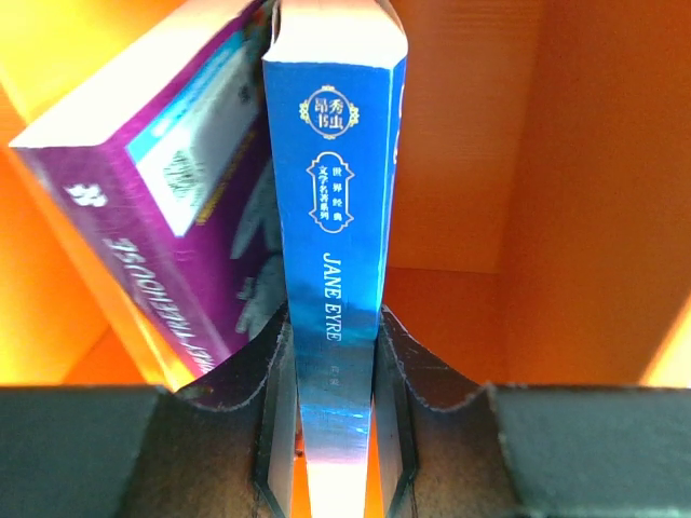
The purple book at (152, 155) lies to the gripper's left.
